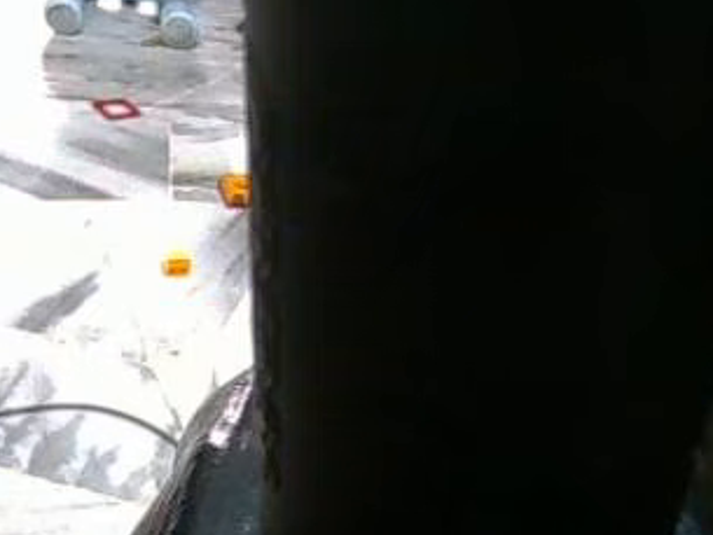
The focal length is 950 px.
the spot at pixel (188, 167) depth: 166.6 centimetres.
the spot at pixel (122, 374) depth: 121.1 centimetres.
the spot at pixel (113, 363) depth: 122.8 centimetres.
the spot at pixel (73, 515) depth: 101.7 centimetres.
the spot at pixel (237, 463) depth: 6.9 centimetres.
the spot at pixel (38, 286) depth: 132.3 centimetres.
